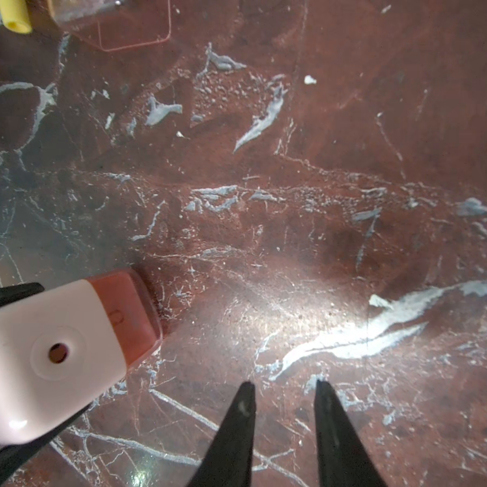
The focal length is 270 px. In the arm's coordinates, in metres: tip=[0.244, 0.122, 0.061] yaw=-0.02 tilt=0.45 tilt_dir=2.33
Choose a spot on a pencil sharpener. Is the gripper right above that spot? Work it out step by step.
Pencil sharpener: pixel (27, 363)
Where the gripper would land: (317, 328)
Error right in the picture ≈ -0.106 m
Error up in the picture ≈ 0.000 m
Picture right, in the arm's axes = (cos(yaw), sin(yaw)) = (cos(-0.02), sin(-0.02)) = (1.000, -0.020)
Picture up, in the arm's axes = (-sin(yaw), cos(yaw)) = (0.020, 1.000)
Move = error right × picture right + error up × picture up = -0.106 × (1.000, -0.020) + 0.000 × (0.020, 1.000) = (-0.106, 0.002) m
Goal = tip + move = (0.244, 0.122) + (-0.106, 0.002) = (0.138, 0.124) m
Length of the move = √((-0.106)² + 0.002²) = 0.106 m
Lined up (within 0.02 m)? 0.106 ≥ 0.02, so no
